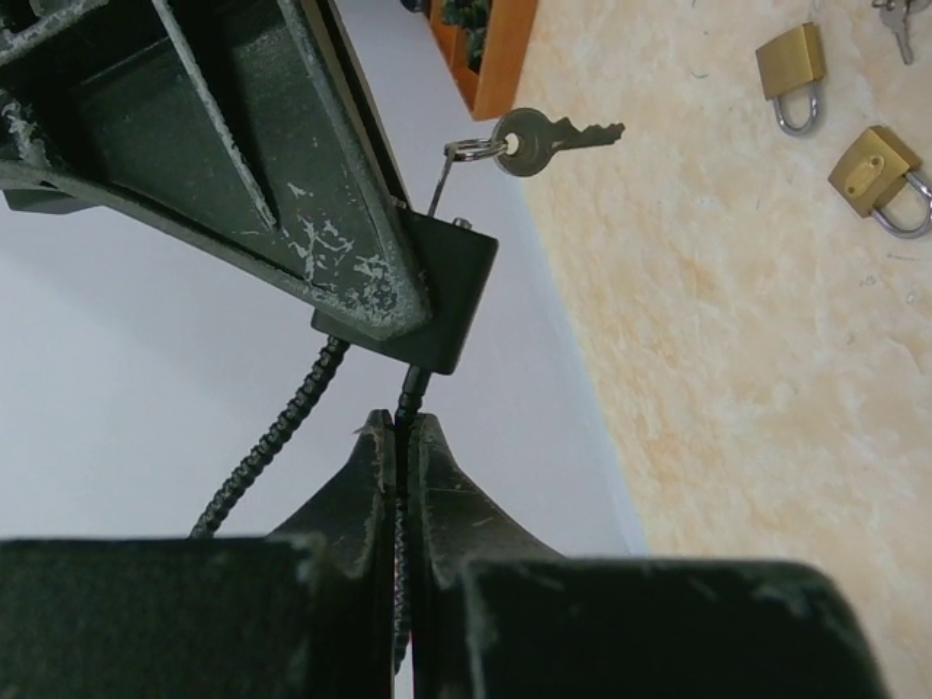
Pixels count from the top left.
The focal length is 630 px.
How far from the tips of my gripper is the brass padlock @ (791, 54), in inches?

13.9 inches

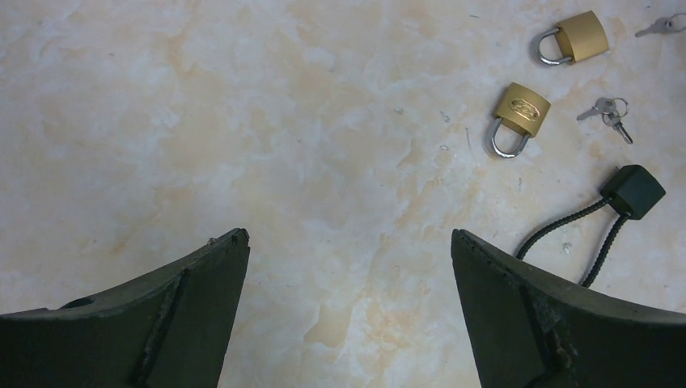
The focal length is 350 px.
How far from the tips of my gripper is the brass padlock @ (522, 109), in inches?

8.1 inches

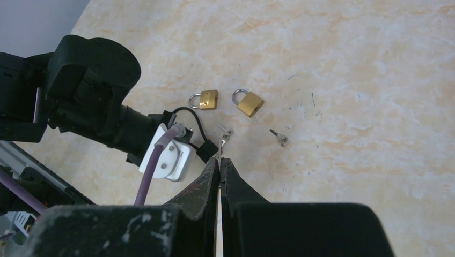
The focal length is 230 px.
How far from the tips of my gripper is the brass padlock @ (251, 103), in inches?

10.3 inches

